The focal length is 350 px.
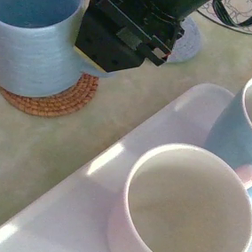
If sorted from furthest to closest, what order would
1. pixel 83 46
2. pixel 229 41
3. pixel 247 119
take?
pixel 229 41, pixel 83 46, pixel 247 119

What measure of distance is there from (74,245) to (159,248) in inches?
2.76

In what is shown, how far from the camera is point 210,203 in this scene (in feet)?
0.825

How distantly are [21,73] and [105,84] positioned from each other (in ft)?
0.340

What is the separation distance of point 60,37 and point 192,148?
0.139m

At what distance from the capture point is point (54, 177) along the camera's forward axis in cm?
31.0

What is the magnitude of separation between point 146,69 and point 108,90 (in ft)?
0.191

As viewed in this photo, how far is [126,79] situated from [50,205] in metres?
0.166

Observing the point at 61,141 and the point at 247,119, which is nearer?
the point at 247,119

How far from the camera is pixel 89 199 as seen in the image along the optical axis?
1.000ft

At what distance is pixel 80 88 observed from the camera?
0.362 metres

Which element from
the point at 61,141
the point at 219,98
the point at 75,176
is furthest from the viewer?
the point at 219,98

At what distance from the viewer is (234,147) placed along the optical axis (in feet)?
0.905

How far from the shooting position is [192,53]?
1.402ft

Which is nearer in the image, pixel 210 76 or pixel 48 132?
pixel 48 132

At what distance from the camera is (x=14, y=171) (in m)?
0.303

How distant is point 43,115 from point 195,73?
0.190m

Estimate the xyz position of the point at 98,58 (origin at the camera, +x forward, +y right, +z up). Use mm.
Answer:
(284, -23, 56)

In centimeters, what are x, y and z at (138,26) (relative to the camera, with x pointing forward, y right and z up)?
(23.1, 0.8, 6.6)

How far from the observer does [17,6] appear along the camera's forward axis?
0.338m

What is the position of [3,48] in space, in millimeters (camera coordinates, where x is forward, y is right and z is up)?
(282, -103, 65)

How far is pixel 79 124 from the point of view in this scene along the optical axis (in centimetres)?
34.5

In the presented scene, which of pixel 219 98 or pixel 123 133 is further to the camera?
pixel 219 98
